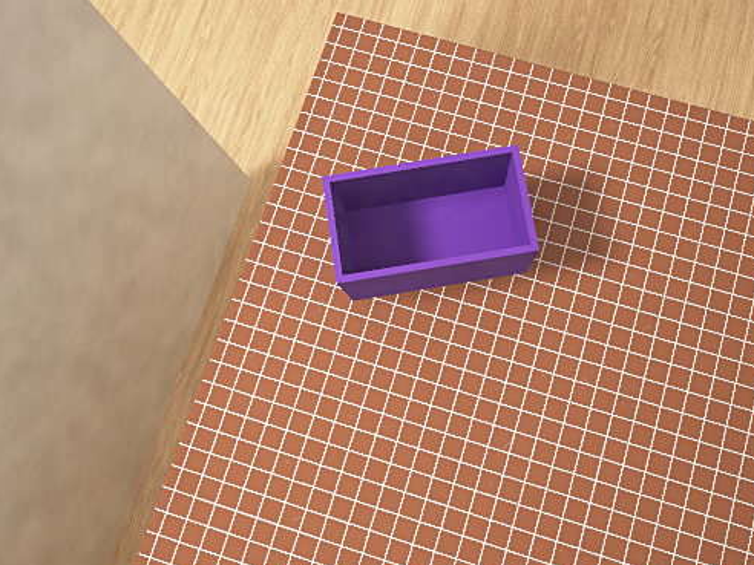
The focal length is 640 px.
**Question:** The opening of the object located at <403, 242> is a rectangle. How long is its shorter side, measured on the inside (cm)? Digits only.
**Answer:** 7.6

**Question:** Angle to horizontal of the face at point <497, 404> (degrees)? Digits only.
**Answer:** 0

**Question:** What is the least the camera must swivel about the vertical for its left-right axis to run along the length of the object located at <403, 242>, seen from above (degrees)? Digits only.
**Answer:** 8

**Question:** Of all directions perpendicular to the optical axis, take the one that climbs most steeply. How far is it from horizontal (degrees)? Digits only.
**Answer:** 13

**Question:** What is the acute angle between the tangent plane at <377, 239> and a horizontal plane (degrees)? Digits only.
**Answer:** 0

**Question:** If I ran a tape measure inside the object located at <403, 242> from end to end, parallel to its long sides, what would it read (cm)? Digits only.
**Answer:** 14.5

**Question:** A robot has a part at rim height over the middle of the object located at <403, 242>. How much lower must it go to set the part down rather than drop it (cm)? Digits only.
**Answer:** 7.9

